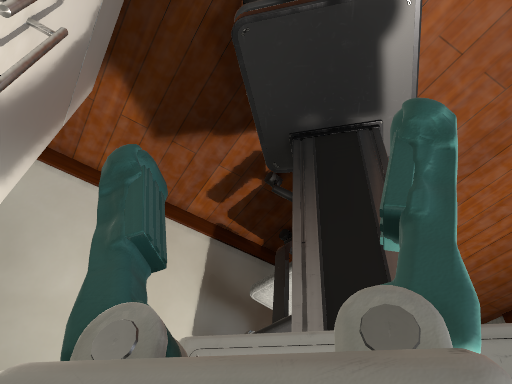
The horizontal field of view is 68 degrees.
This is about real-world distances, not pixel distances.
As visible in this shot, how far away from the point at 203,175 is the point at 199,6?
0.608 m

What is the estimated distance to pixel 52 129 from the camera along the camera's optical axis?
911 mm

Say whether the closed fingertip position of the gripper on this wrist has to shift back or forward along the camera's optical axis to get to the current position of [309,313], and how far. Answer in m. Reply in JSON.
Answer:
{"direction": "forward", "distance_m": 0.502}

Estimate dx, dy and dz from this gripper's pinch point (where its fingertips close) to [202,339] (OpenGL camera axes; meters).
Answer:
(-0.053, -0.149, -0.228)

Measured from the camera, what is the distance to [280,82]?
2.993ft

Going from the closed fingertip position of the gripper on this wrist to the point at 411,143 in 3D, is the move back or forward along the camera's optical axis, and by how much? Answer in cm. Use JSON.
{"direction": "back", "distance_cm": 2.7}

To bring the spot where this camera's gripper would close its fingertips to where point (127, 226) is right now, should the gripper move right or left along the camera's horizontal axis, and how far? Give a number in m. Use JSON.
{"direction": "left", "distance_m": 0.037}

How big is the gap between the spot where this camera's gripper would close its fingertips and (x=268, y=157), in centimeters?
94.9

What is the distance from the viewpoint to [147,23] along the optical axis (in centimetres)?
108.5

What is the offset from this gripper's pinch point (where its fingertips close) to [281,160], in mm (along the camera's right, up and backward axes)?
(67, 75, -948)

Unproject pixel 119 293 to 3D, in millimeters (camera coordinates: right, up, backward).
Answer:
(-30, -22, -84)

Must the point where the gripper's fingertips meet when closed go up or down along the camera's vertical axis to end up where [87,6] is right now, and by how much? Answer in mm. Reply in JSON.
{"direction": "up", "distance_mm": 329}

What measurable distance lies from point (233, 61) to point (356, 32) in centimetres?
43.1

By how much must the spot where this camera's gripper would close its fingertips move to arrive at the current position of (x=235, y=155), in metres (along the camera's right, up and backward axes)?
(-0.078, 0.119, -1.258)

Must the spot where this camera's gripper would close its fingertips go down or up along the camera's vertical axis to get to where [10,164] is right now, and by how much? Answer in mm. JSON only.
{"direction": "up", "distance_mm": 39}

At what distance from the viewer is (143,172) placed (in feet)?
0.376

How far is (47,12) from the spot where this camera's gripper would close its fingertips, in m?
0.570

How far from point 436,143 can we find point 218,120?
4.020ft

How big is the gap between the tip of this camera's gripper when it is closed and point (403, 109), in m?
0.042

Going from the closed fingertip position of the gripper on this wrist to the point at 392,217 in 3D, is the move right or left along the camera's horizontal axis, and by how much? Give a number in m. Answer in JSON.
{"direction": "right", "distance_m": 0.026}
